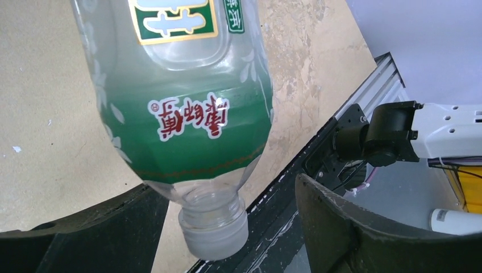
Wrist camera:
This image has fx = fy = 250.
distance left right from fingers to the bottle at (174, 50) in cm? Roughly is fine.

The side offset from the fingertips to the bottle at (174, 50) works out to 1 centimetre left.

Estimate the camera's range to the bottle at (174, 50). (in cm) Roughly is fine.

The bottle at (174, 50) is at a depth of 7 centimetres.

